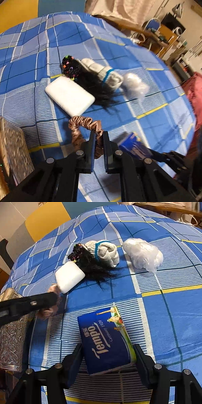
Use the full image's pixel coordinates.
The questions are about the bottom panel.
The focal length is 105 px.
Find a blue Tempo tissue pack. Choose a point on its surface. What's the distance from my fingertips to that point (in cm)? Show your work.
Where the fingertips would meet: pixel (108, 346), depth ≈ 12.9 cm
Blue Tempo tissue pack: pixel (106, 338), depth ≈ 11.1 cm
Ahead = object depth - fingertip depth = 11.1 - 12.9 = -1.8 cm
Right of the fingertips ≈ -0.2 cm
Down from the fingertips ≈ -1.4 cm
Total distance = sqrt(ahead^2 + right^2 + down^2) = sqrt((-1.8)^2 + (-0.2)^2 + (-1.4)^2) = 2.3 cm
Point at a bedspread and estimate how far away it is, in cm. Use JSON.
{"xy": [185, 317], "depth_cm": 11.9}
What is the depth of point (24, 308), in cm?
10.8
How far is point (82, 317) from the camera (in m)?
0.129
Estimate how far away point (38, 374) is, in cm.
6.5
